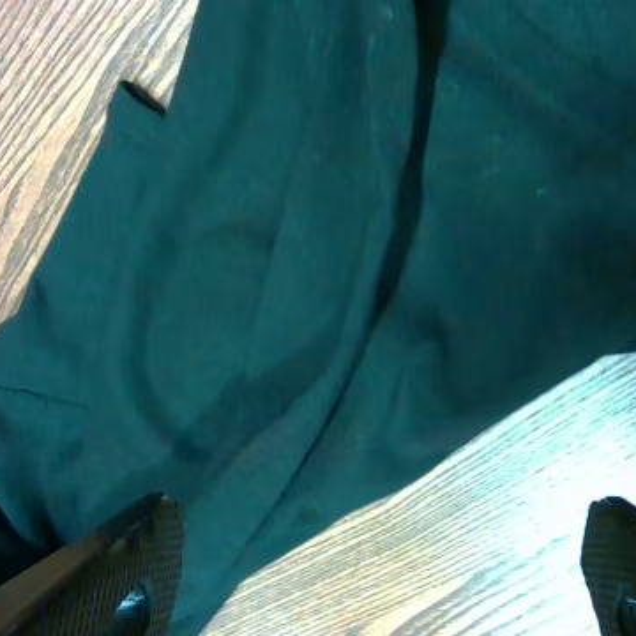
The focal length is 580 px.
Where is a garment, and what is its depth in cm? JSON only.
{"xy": [416, 214], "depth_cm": 22.5}
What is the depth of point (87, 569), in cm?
6.7
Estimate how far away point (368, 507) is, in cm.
27.6
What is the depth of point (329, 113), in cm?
22.2
